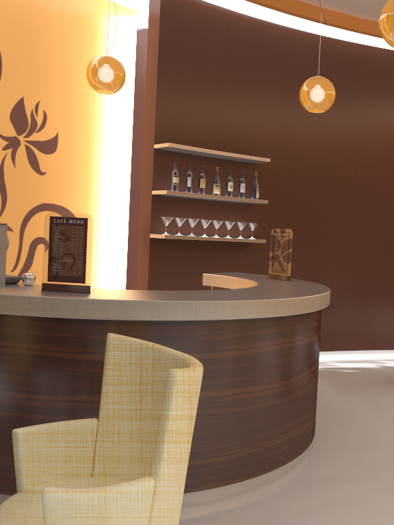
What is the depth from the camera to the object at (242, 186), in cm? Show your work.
Edges: (242, 171), (240, 198)
Real size across the line of sight: about 28.8 cm
Apparent size = sqrt((242 - 240)^2 + (198 - 171)^2) = 27 px
Focal length: about 610 px
Depth = focal length * real size / apparent size = 610 * 28.8 / 27 = 650.7 cm
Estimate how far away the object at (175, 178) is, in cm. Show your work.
Edges: (176, 161), (174, 191)
Real size across the line of sight: about 29.4 cm
Apparent size = sqrt((176 - 174)^2 + (191 - 161)^2) = 30 px
Depth = focal length * real size / apparent size = 610 * 29.4 / 30 = 597.8 cm
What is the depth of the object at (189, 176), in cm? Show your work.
Edges: (190, 163), (188, 192)
Real size across the line of sight: about 28.9 cm
Apparent size = sqrt((190 - 188)^2 + (192 - 163)^2) = 29 px
Depth = focal length * real size / apparent size = 610 * 28.9 / 29 = 607.9 cm
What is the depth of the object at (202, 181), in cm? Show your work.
Edges: (202, 166), (201, 194)
Real size across the line of sight: about 28.0 cm
Apparent size = sqrt((202 - 201)^2 + (194 - 166)^2) = 28 px
Depth = focal length * real size / apparent size = 610 * 28.0 / 28 = 610.0 cm
